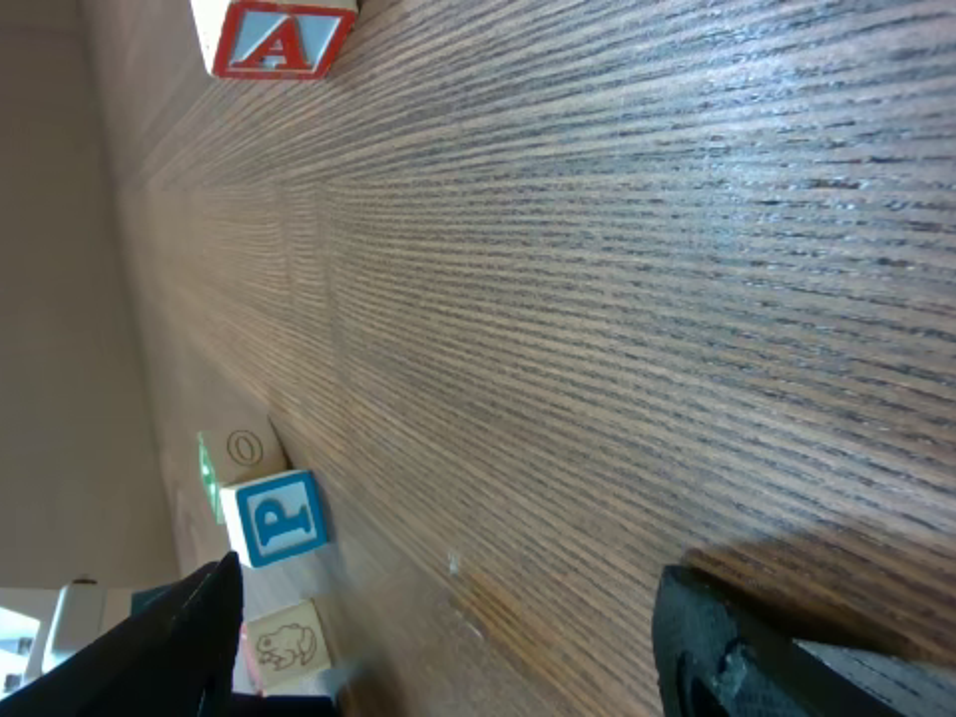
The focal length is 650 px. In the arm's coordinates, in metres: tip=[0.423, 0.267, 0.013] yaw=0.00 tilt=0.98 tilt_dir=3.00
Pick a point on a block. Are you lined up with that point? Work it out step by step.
Block: pixel (269, 40)
Where the gripper would land if lowered vertically: (587, 534)
Error right in the picture ≈ -0.091 m
Error up in the picture ≈ 0.086 m
Picture right, in the arm's axes = (cos(yaw), sin(yaw)) = (cos(0.00), sin(0.00)) = (1.000, 0.000)
Picture up, in the arm's axes = (-sin(yaw), cos(yaw)) = (0.000, 1.000)
Move = error right × picture right + error up × picture up = -0.091 × (1.000, 0.000) + 0.086 × (0.000, 1.000) = (-0.091, 0.086) m
Target = tip + move = (0.423, 0.267) + (-0.091, 0.086) = (0.332, 0.353) m
Length of the move = √((-0.091)² + 0.086²) = 0.125 m
Lined up (within 0.02 m)? 0.125 ≥ 0.02, so no
